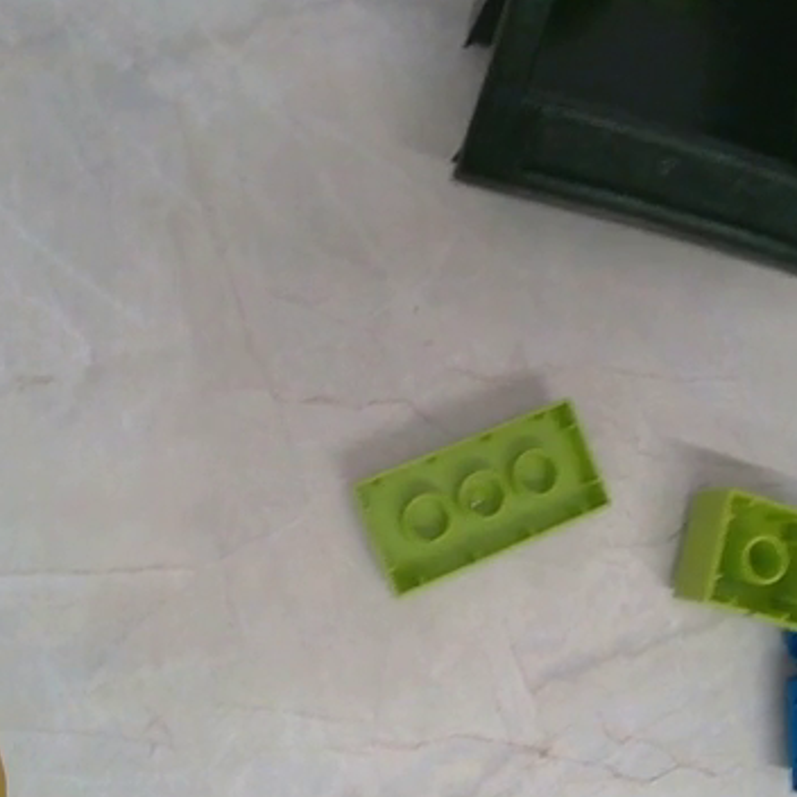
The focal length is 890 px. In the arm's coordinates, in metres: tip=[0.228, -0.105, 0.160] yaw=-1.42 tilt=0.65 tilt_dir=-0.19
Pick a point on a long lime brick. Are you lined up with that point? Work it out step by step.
Long lime brick: pixel (478, 496)
Going straight down, the gripper lands at: (301, 636)
Gap right in the image ~ 0.045 m
Gap up in the image ~ 0.037 m
Image right, in the arm's axes = (cos(yaw), sin(yaw)) = (cos(-1.42), sin(-1.42)) = (0.150, -0.989)
Image up, in the arm's axes = (-sin(yaw), cos(yaw)) = (0.989, 0.150)
Move = gap right * image right + gap up * image up = 0.045 * (0.150, -0.989) + 0.037 * (0.989, 0.150) = (0.043, -0.039) m
Target = tip + move = (0.228, -0.105) + (0.043, -0.039) = (0.271, -0.144) m
Length of the move = sqrt(0.043**2 + (-0.039)**2) = 0.058 m
Lined up (within 0.02 m)? 0.058 >= 0.02, so no
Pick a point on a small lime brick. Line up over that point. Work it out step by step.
Small lime brick: pixel (752, 555)
Going straight down, the gripper lands at: (301, 636)
Gap right in the image ~ 0.122 m
Gap up in the image ~ 0.021 m
Image right, in the arm's axes = (cos(yaw), sin(yaw)) = (cos(-1.42), sin(-1.42)) = (0.150, -0.989)
Image up, in the arm's axes = (-sin(yaw), cos(yaw)) = (0.989, 0.150)
Move = gap right * image right + gap up * image up = 0.122 * (0.150, -0.989) + 0.021 * (0.989, 0.150) = (0.039, -0.118) m
Target = tip + move = (0.228, -0.105) + (0.039, -0.118) = (0.267, -0.223) m
Length of the move = sqrt(0.039**2 + (-0.118)**2) = 0.124 m
Lined up before moving (within 0.02 m)? 0.124 >= 0.02, so no
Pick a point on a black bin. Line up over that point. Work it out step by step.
Black bin: pixel (698, 166)
Going straight down, the gripper lands at: (301, 636)
Gap right in the image ~ 0.092 m
Gap up in the image ~ 0.118 m
Image right, in the arm's axes = (cos(yaw), sin(yaw)) = (cos(-1.42), sin(-1.42)) = (0.150, -0.989)
Image up, in the arm's axes = (-sin(yaw), cos(yaw)) = (0.989, 0.150)
Move = gap right * image right + gap up * image up = 0.092 * (0.150, -0.989) + 0.118 * (0.989, 0.150) = (0.131, -0.073) m
Target = tip + move = (0.228, -0.105) + (0.131, -0.073) = (0.359, -0.178) m
Length of the move = sqrt(0.131**2 + (-0.073)**2) = 0.150 m
Lined up before moving (within 0.02 m)? 0.150 >= 0.02, so no
